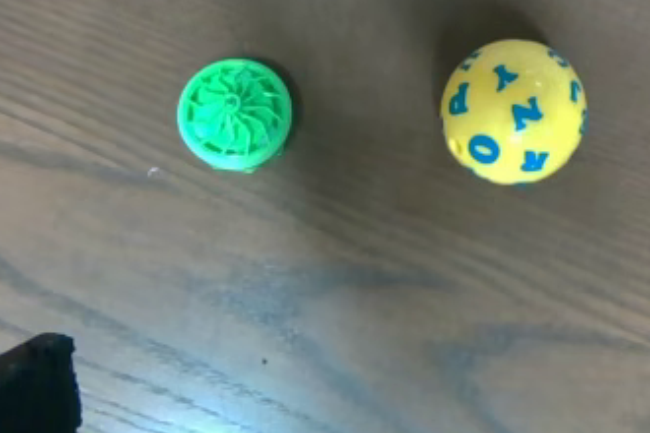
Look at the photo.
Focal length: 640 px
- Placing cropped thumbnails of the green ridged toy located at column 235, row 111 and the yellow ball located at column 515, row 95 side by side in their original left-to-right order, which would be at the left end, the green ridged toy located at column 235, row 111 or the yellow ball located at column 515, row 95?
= the green ridged toy
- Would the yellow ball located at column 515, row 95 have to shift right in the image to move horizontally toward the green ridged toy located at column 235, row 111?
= no
